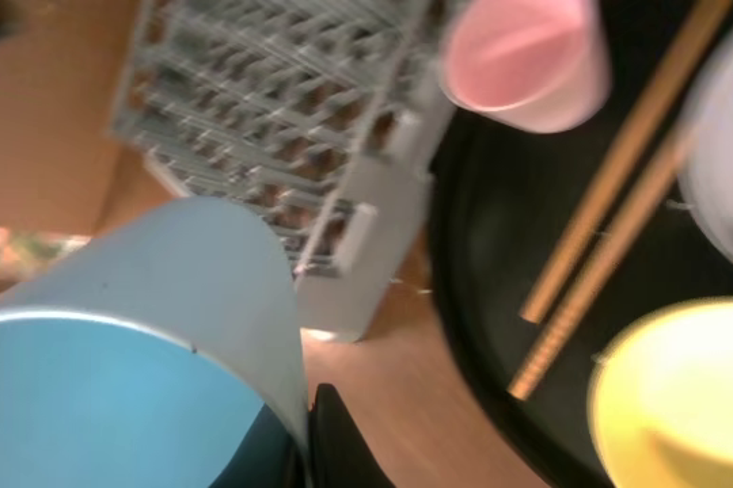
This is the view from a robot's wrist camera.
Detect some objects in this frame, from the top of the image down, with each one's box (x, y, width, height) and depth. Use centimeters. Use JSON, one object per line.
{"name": "gray dish rack", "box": [113, 0, 349, 340], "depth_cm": 45.0}
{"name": "pink cup", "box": [441, 0, 168, 133], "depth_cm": 26.9}
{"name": "wooden chopsticks", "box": [520, 0, 212, 323], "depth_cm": 24.7}
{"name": "wooden chopsticks", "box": [509, 131, 178, 269], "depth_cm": 25.0}

